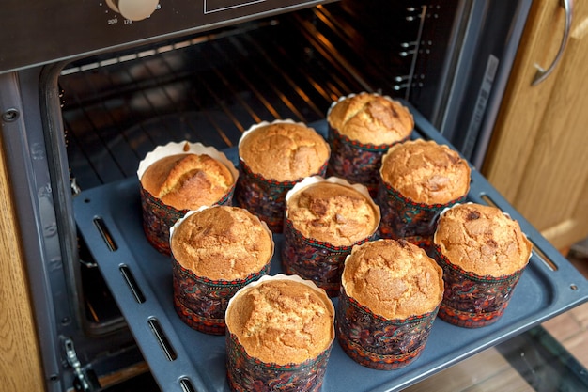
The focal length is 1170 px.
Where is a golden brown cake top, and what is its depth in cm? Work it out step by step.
Position in the image: (282, 321)
Edges: (226, 314), (333, 327)
Span in pixels = √((333 − 226)² + (327 − 314)²) = 108 px
Physical span ≈ 9.1 cm
Distance = focal length × physical span / span in pixels = 1170 × 9.1 / 108 = 98.6 cm
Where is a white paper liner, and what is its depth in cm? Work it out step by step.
Position in the image: (185, 150)
Edges: (146, 155), (234, 164)
Span in pixels = √((234 − 146)² + (164 − 155)²) = 88 px
Physical span ≈ 8.6 cm
Distance = focal length × physical span / span in pixels = 1170 × 8.6 / 88 = 114.3 cm
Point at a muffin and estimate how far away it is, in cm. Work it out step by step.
Position in the image: (387, 303)
Edges: (374, 368), (400, 240)
Span in pixels = √((400 − 374)² + (368 − 240)²) = 131 px
Physical span ≈ 11.3 cm
Distance = focal length × physical span / span in pixels = 1170 × 11.3 / 131 = 100.9 cm
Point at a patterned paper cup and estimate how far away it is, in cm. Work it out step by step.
Position in the image: (208, 291)
Edges: (181, 320), (267, 227)
Span in pixels = √((267 − 181)² + (320 − 227)²) = 127 px
Physical span ≈ 11.1 cm
Distance = focal length × physical span / span in pixels = 1170 × 11.1 / 127 = 102.3 cm
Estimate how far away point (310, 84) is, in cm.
130.7
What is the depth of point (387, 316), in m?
0.999
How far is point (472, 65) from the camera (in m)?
1.202
